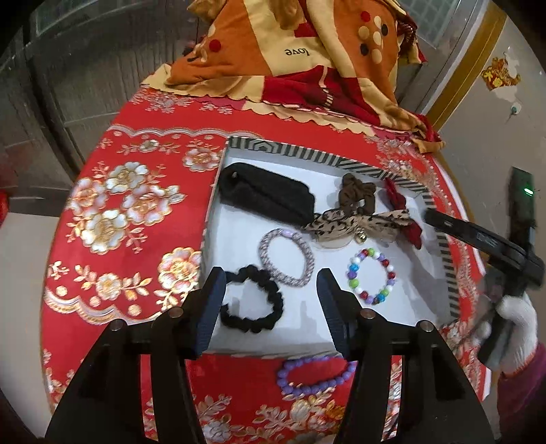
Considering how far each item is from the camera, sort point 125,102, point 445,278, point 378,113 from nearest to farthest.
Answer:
point 445,278
point 378,113
point 125,102

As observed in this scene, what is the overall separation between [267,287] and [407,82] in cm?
84.6

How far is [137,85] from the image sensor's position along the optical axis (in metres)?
0.512

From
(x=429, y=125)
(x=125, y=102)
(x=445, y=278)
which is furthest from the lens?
(x=125, y=102)

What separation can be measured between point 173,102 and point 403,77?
0.755 m

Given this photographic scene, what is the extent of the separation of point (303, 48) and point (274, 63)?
83 mm

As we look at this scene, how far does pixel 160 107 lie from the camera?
0.985 feet

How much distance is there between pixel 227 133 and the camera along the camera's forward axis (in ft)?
0.960

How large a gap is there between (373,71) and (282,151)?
1.330 feet

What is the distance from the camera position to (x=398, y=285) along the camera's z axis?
227 mm

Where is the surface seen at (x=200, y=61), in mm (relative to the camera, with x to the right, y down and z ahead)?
(-152, -353, 340)

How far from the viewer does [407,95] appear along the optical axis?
57.0 centimetres

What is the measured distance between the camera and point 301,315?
7.46 inches

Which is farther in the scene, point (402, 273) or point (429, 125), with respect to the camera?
point (429, 125)

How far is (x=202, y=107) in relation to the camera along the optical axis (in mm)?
317

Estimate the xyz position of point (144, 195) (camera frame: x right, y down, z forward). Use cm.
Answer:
(-15.0, -3.3, 21.7)

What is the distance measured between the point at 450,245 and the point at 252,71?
52.1 centimetres

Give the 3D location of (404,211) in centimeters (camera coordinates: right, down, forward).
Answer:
(17.3, -1.5, 23.2)

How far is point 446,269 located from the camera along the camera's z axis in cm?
22.8

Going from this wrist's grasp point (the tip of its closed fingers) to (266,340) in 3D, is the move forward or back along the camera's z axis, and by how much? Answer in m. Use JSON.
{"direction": "forward", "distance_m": 0.041}

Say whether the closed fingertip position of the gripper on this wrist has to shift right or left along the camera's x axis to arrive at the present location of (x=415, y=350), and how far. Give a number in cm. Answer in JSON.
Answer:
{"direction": "right", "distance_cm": 5.6}

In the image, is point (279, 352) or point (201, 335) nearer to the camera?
point (201, 335)

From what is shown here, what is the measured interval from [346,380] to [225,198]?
23.5cm

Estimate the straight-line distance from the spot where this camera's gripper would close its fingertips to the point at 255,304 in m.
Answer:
0.070

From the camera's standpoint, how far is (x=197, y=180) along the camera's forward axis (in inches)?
9.55

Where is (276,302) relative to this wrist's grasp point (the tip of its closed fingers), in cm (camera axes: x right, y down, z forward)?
(0.6, 3.7, 5.0)
